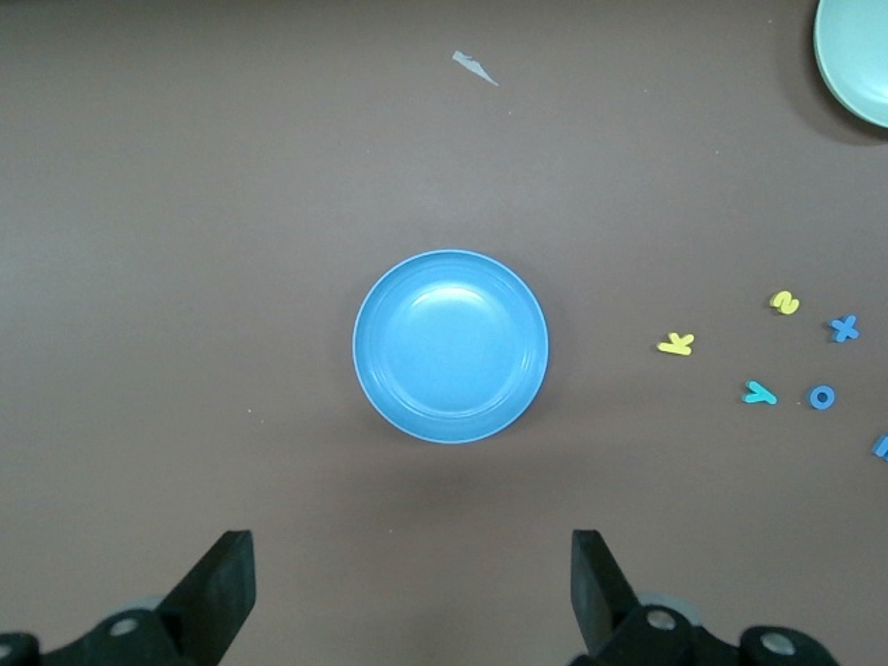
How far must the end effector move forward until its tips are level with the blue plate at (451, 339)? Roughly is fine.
40 cm
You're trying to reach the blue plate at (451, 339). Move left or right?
Right
